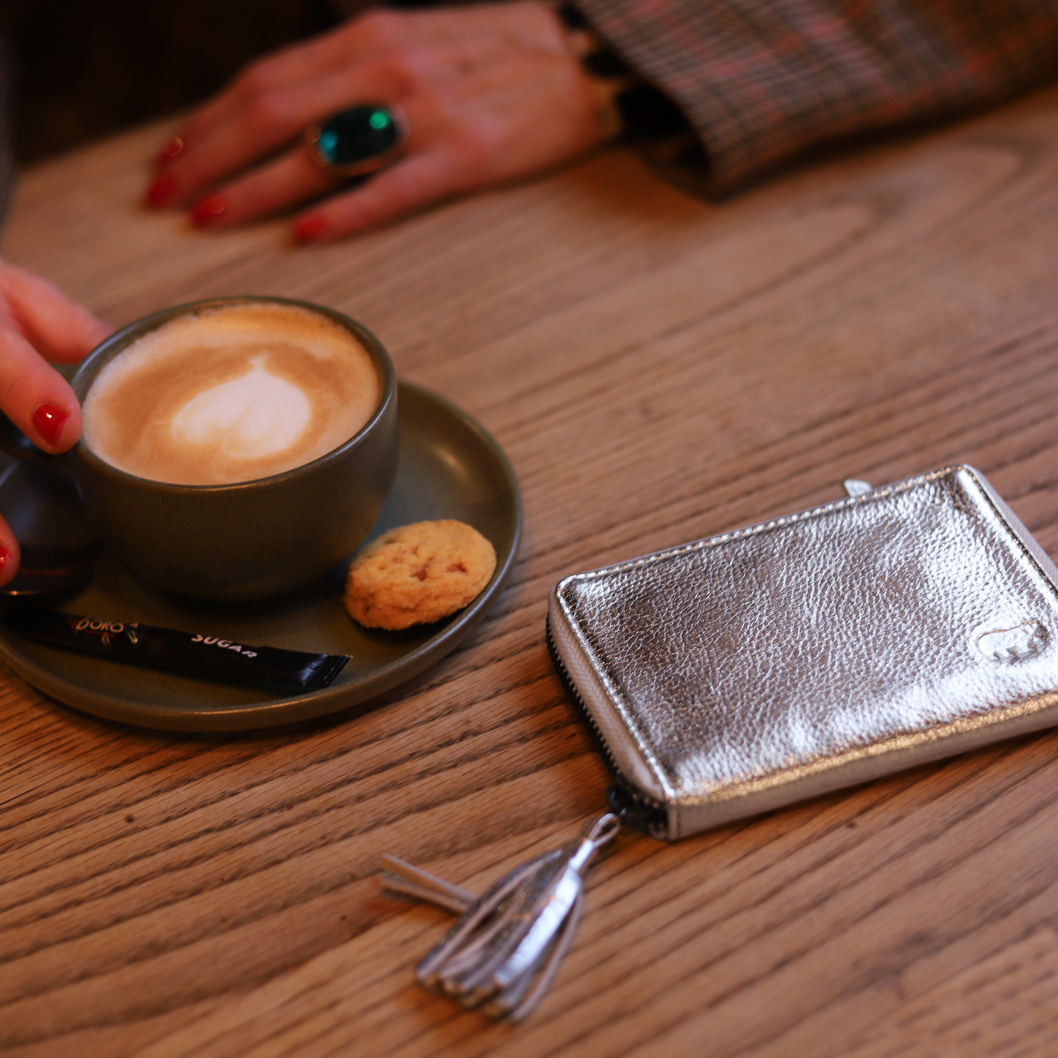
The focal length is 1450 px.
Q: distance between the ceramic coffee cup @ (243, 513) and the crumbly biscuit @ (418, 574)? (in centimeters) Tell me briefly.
approx 5.6 centimeters
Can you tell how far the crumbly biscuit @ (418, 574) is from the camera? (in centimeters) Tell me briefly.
43.3 centimeters or so.
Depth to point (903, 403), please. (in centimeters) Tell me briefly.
Close to 52.5 centimeters.
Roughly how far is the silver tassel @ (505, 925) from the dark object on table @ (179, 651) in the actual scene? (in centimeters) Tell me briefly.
Just about 12.7 centimeters.
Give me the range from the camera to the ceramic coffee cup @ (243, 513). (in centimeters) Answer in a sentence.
It's roughly 40.8 centimeters from the lens.
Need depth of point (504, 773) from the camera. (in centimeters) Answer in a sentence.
That's 41.1 centimeters.
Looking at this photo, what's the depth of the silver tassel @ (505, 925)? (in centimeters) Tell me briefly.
Roughly 36.9 centimeters from the viewpoint.
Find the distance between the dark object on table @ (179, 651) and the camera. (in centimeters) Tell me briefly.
Around 42.2 centimeters.
